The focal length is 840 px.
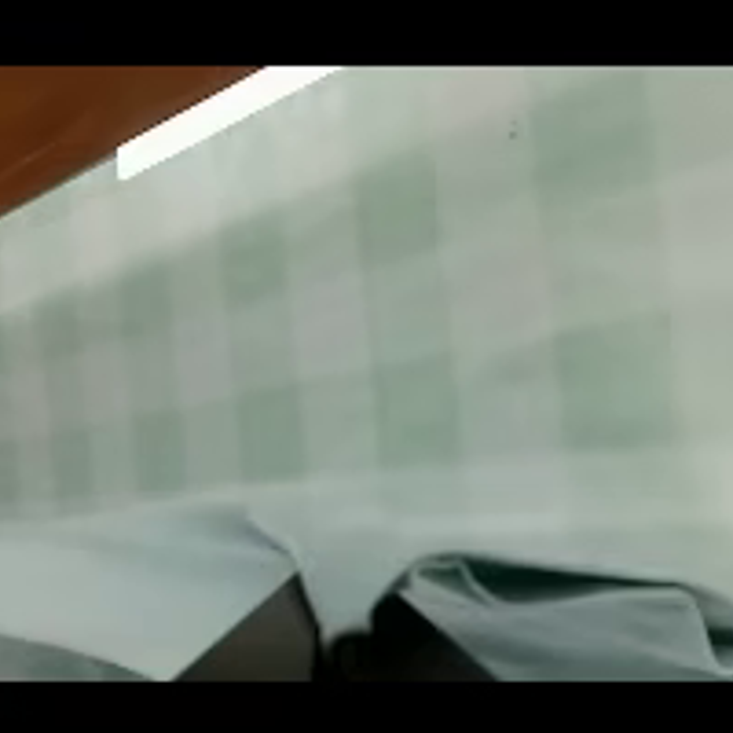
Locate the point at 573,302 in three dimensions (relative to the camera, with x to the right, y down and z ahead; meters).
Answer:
(0.068, -0.021, 0.284)

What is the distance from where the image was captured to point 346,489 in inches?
13.50

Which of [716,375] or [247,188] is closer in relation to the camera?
[716,375]

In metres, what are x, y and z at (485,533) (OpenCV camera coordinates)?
(0.043, 0.060, 0.303)

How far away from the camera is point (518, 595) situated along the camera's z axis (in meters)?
0.297

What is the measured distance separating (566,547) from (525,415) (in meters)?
0.047

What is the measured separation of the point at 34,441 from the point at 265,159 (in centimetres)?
23.1

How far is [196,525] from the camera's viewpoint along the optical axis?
398 mm

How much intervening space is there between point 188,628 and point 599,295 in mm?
253

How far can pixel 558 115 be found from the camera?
0.290 meters

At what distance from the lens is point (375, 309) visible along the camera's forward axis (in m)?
0.334

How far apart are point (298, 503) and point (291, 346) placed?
0.068 metres

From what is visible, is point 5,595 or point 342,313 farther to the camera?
point 5,595

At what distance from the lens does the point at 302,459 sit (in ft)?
1.172

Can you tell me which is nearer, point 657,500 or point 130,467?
point 657,500

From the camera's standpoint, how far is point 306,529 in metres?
0.355

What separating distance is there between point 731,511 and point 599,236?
0.095 meters

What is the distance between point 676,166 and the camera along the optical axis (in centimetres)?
26.6

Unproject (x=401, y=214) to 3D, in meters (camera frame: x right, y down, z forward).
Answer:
(0.013, -0.058, 0.327)

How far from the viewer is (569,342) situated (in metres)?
0.285

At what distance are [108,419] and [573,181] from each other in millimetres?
273
